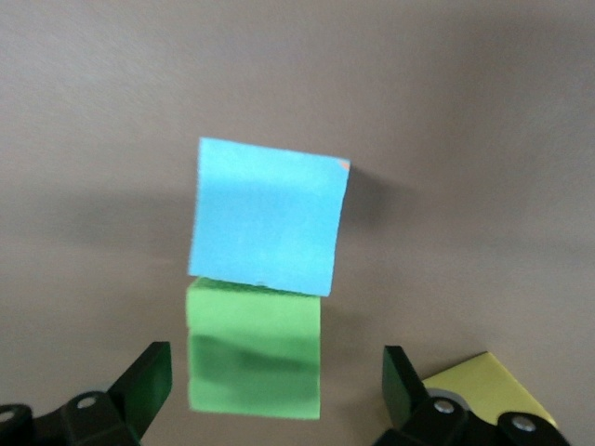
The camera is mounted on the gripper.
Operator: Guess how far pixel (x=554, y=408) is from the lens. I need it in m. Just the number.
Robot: 0.221
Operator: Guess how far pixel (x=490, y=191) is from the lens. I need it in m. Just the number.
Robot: 0.199
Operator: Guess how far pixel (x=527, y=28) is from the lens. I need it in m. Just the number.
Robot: 0.183
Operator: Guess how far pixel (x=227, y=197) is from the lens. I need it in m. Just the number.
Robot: 0.144
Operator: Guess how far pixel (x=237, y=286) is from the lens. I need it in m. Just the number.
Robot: 0.154
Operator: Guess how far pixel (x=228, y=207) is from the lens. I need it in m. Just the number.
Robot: 0.145
